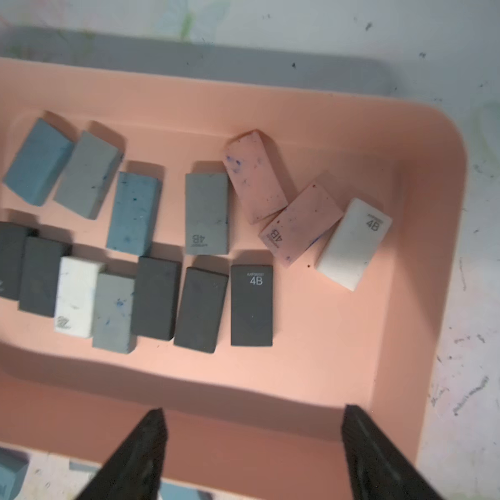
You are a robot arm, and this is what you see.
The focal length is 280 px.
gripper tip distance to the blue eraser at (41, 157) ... 18.3 centimeters.
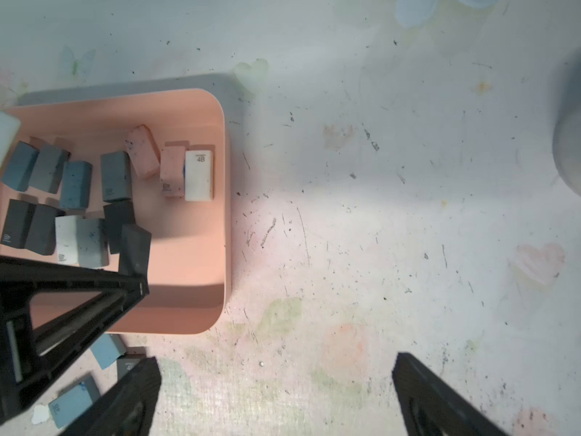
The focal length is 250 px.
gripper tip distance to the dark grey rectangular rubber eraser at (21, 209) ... 30.7 centimeters.
